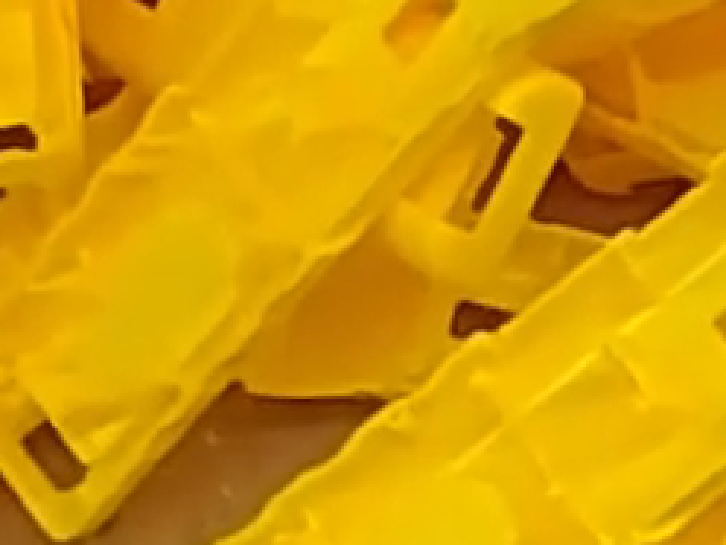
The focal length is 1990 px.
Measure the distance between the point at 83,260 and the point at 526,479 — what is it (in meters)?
0.107

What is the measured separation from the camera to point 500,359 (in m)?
0.311

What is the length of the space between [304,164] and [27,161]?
0.177 ft

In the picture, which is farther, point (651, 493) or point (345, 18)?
point (345, 18)

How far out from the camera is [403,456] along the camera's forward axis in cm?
31.2

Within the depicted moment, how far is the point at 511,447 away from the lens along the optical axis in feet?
1.012

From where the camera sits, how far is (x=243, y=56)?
35.5cm

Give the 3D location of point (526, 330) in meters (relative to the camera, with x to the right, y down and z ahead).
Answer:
(0.026, 0.009, 0.310)

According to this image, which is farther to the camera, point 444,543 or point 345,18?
point 345,18

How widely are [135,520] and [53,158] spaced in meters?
0.074

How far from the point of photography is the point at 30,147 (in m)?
0.375

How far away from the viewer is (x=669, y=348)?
30.9 cm

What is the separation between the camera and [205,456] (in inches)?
15.61

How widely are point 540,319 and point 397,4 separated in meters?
0.068

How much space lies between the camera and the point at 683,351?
308 mm

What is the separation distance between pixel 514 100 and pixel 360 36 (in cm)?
3.0

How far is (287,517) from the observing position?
314 millimetres

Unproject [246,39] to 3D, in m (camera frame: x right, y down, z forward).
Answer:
(-0.020, -0.041, 0.354)

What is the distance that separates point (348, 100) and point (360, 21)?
0.014 meters

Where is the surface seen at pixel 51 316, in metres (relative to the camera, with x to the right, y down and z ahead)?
(-0.058, 0.008, 0.373)
